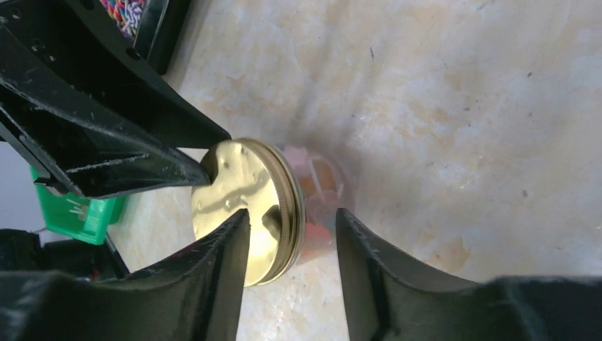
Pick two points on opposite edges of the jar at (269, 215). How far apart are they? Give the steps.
Actual size ≈ 7.0 cm
Endpoints: (258, 284), (280, 148)
Size in the image = √((280 - 258)² + (284 - 148)²) = 138 px
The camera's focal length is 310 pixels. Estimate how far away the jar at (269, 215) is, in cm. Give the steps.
Depth = focal length × actual size / size in the image = 310 × 7.0 / 138 = 15.7 cm
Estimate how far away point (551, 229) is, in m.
0.134
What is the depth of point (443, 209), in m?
0.163
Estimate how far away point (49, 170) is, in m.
0.173
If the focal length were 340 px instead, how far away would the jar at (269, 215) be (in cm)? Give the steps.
Depth = focal length × actual size / size in the image = 340 × 7.0 / 138 = 17.2 cm
